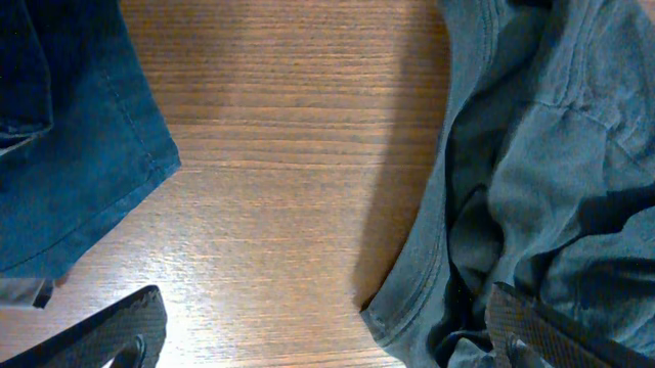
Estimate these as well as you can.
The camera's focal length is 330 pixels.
Give the 3D distance separating the spot at (79,249) and the spot at (254,184). In cm, please.
8.6 cm.

Kindly provide the distance between the spot at (525,189) and the spot at (181,273). In cm, please.
21.7 cm.

From where this photo was taken, how far away is the spot at (265,324)? In cm, please.
22.5 cm.

Determine whether the spot at (621,241) is positioned farther from the camera than the spot at (79,249).
Yes.

